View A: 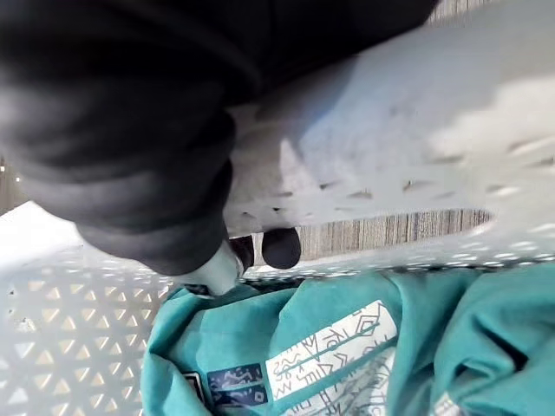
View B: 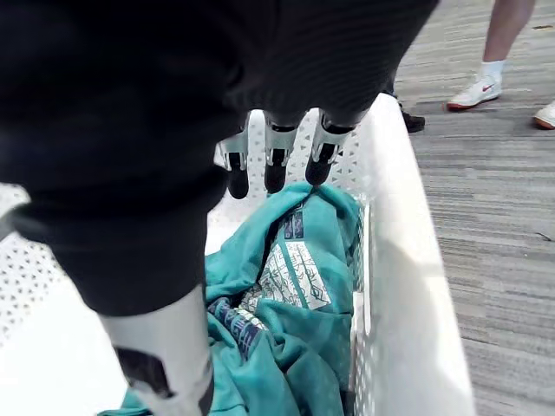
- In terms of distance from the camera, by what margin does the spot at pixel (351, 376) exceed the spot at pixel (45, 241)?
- 12.5 cm
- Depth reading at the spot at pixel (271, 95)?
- 6.6 cm
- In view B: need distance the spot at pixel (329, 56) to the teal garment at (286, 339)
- 17.6 cm
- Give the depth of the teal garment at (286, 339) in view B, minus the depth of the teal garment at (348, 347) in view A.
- 2.9 cm
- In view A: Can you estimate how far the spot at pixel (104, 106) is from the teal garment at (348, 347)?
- 16.8 cm
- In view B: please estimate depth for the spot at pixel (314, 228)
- 23.3 cm
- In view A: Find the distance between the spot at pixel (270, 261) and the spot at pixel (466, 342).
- 11.1 cm
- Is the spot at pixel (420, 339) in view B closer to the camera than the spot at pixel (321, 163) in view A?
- No
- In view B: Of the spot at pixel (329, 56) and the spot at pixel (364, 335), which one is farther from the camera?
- The spot at pixel (364, 335)
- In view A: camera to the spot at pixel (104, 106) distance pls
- 4.1 cm
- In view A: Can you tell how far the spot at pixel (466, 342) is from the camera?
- 13.3 cm
